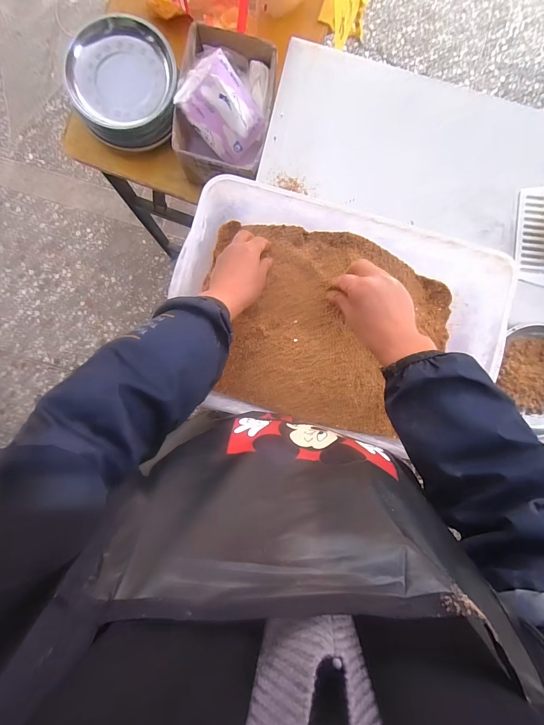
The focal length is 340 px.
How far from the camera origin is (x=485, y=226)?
57.5 centimetres

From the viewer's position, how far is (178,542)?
0.195m

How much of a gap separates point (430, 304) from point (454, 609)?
18.84 inches

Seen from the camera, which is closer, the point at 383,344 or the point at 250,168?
the point at 383,344

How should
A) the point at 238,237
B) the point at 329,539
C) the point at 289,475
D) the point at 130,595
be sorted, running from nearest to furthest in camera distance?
the point at 130,595 < the point at 329,539 < the point at 289,475 < the point at 238,237

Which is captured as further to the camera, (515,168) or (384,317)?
(515,168)

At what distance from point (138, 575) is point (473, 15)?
2212mm

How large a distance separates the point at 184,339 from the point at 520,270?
58.3 centimetres

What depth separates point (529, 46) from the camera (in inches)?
56.71

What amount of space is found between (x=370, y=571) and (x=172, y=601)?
99 mm

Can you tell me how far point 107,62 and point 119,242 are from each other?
34.12 inches

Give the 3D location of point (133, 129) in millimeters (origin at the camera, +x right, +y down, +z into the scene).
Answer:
(-254, -428, 632)

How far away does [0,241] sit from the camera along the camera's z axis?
1.490m

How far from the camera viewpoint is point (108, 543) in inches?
7.43

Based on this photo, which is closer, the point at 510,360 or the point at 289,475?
the point at 289,475

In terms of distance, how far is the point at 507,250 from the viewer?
585 mm

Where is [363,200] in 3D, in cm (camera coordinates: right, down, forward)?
(15.3, -27.3, 57.8)

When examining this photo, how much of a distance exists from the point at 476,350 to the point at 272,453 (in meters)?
0.323

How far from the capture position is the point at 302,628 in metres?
0.157

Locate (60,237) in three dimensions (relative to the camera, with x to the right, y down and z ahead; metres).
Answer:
(-0.885, -0.524, 1.443)

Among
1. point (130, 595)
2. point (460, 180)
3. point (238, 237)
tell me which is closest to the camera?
point (130, 595)

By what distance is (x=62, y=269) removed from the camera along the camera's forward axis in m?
1.445

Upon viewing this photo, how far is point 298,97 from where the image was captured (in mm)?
564
